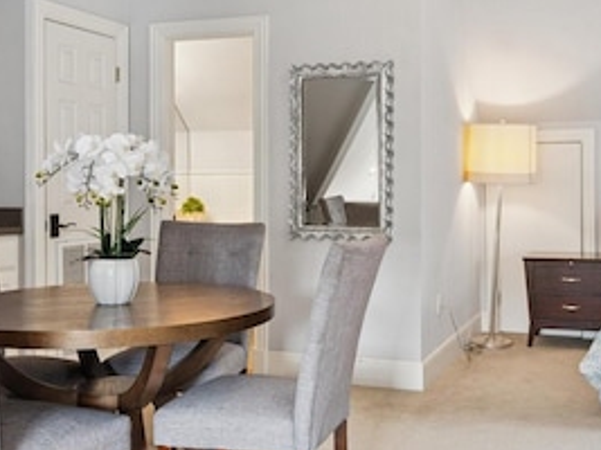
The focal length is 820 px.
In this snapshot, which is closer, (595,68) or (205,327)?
(205,327)

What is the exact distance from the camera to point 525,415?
3811 millimetres

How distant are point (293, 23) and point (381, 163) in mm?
915

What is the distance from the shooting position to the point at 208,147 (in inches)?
265

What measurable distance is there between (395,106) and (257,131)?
2.62ft

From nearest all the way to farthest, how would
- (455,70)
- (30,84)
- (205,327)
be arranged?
1. (205,327)
2. (30,84)
3. (455,70)

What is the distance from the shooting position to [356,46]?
438 cm

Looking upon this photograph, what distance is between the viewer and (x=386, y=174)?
435cm

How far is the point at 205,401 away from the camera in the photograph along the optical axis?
2381 mm

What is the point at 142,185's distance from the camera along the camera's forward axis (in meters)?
2.65

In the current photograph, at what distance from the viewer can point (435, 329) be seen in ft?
15.2

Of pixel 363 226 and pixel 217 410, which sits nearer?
pixel 217 410

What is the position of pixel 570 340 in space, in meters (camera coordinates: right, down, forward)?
(1.91, 0.82, 5.62)

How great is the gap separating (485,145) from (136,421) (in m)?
3.47

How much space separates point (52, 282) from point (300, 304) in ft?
4.22

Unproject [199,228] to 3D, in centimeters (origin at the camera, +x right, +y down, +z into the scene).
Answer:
(-40, 2, 338)

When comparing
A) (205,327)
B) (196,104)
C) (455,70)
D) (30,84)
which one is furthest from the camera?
(196,104)

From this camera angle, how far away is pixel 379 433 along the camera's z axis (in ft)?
11.7

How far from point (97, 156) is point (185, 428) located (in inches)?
33.5

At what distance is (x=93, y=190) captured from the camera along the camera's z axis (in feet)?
8.31

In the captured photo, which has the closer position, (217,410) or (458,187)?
(217,410)

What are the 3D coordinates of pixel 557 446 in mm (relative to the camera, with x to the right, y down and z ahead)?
(1077, 929, 3333)

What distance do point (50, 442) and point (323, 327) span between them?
2.40 feet
